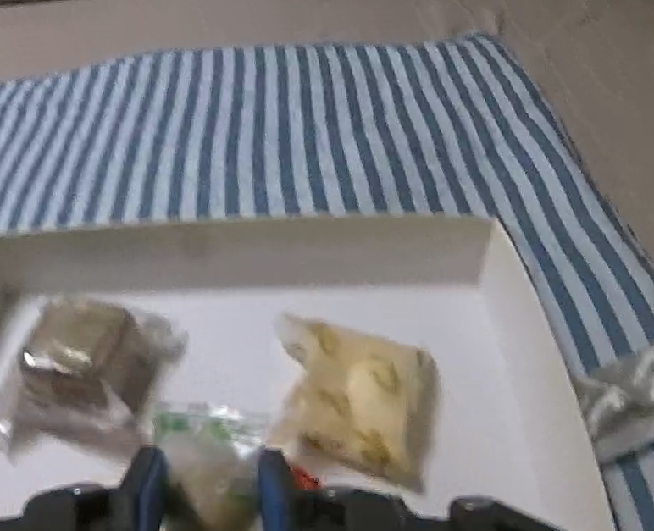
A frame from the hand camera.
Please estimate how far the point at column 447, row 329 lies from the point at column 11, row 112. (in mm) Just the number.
472
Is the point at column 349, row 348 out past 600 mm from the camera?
no
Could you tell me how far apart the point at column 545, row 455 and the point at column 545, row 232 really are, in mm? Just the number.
183
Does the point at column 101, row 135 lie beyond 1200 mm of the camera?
no
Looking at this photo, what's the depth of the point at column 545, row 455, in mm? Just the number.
291
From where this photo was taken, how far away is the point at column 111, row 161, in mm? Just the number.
502
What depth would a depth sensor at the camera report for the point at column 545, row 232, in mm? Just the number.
426
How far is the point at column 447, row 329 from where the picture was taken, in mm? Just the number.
371
